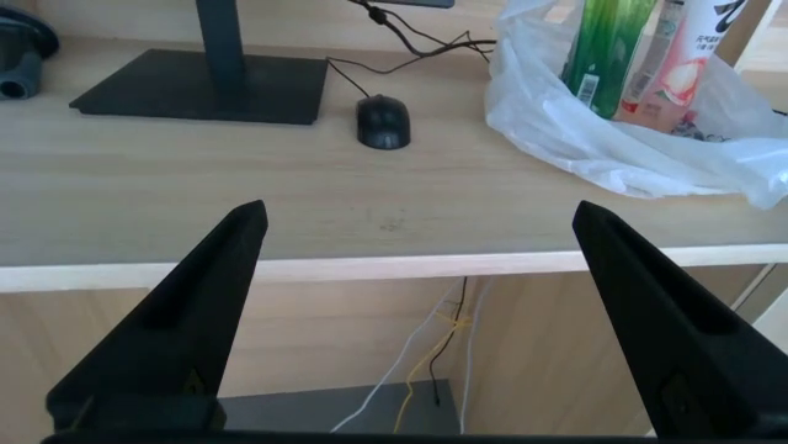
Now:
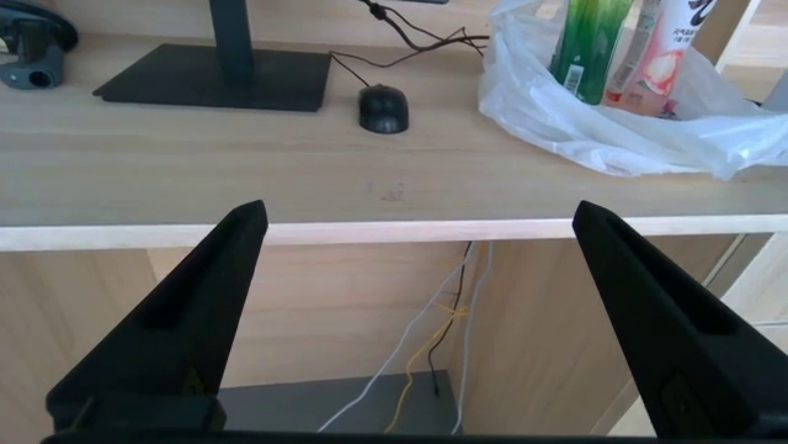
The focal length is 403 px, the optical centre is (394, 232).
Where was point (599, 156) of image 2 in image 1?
[618, 176]
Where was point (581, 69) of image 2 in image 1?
[596, 79]
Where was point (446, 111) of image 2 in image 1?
[450, 123]
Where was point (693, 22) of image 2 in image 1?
[719, 29]
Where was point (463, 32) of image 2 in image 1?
[468, 36]
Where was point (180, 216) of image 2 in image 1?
[154, 252]
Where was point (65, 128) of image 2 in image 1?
[36, 146]
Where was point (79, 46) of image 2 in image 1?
[60, 52]
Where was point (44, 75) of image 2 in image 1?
[18, 86]
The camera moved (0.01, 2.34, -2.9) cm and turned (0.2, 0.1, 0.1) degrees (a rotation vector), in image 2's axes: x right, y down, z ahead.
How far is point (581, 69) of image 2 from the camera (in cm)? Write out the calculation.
Same point in image 1: (596, 79)
Lens distortion: small
Without the rotation = (596, 79) rotated by (-0.2, -0.1, -0.1) degrees = (595, 80)
Disparity in x = 595 - 581 = 14 px
Pixels from centre = 595 - 394 = 201 px
Depth = (focal length * move right - pixels from centre * move ahead) / disparity = (403 * 0.01 - 201 * (-2.9)) / 14 = (4.03 - (-582.9)) / 14 = 586.93 / 14 = 41.9 cm
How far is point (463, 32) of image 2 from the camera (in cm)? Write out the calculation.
Same point in image 1: (468, 36)
Lens distortion: small
Without the rotation = (468, 36) rotated by (-0.2, -0.1, -0.1) degrees = (467, 38)
Disparity in y = 38 - 32 = 6 px, too small to triangulate
Depth: about 66.8 cm
